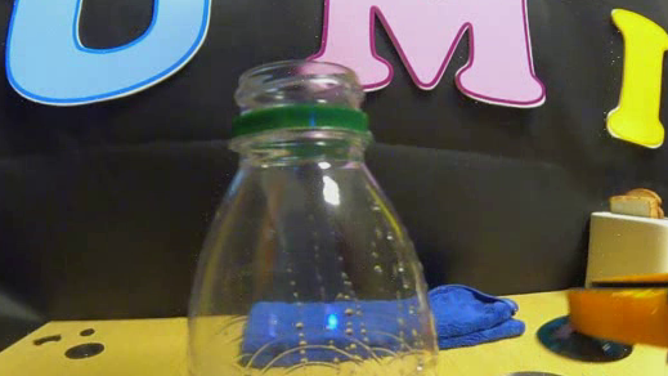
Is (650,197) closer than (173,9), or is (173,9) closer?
(173,9)

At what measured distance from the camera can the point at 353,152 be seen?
93 mm

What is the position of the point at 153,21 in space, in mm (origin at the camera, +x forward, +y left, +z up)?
(450, 215, 255)

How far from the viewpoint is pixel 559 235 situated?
608 millimetres

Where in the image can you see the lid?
(581,343)

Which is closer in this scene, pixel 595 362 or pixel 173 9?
pixel 595 362

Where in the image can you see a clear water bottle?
(314, 362)

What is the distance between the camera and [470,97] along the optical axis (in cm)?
54.2

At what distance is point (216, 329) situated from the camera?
0.079 meters

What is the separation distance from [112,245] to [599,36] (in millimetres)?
862

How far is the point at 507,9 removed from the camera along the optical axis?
537mm

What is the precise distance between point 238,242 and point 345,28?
486 mm

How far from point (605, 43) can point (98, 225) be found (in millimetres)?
871

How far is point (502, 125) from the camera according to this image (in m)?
0.557

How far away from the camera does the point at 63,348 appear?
0.419 metres

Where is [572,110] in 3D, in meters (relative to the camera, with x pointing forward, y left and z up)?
(0.575, -0.373, 0.166)

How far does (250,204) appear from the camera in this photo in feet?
0.284

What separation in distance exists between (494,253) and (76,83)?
64.1cm

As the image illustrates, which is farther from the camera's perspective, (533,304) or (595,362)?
(533,304)
